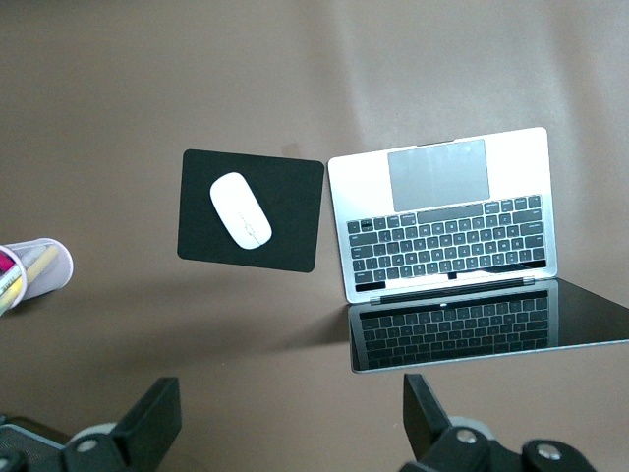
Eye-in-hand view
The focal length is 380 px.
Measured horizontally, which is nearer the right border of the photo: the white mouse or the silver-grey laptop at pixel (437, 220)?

The silver-grey laptop

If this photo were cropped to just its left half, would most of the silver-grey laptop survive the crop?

No

